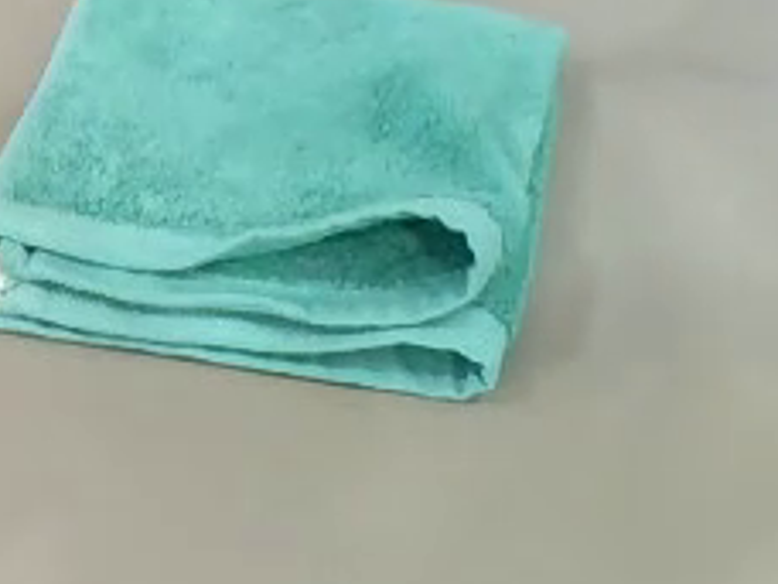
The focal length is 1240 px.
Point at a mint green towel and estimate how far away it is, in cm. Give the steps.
Pixel: (267, 172)
Edge pixels: (16, 131), (539, 213)
Size in the image = sqrt((539 - 16)**2 + (213 - 131)**2) = 529 px
Actual size ~ 18.1 cm
Depth = focal length * actual size / size in the image = 1240 * 18.1 / 529 = 42.4 cm
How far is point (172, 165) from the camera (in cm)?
40.7
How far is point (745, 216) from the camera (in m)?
0.44
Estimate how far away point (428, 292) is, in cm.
37.8
